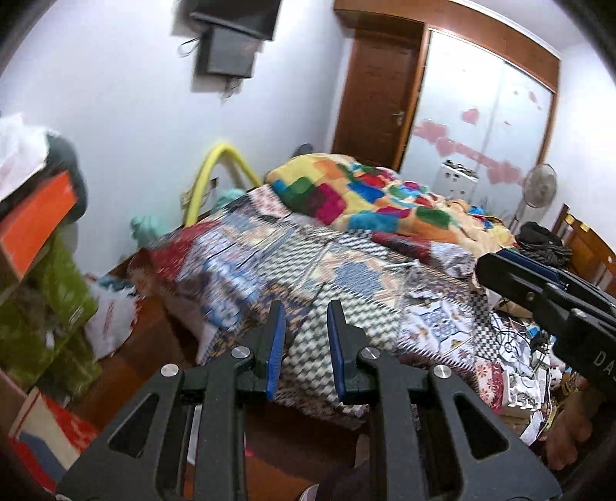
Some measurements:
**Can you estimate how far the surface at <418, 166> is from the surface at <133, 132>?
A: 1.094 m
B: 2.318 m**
B

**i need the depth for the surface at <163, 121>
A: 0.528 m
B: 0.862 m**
B

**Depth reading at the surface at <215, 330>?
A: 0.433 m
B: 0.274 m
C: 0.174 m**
A

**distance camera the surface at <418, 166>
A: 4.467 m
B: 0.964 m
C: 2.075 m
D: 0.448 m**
C

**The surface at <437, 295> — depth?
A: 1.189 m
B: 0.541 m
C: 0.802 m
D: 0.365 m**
B

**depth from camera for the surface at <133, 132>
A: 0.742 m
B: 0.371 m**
A

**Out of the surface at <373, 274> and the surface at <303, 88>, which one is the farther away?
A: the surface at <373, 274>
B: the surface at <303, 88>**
B

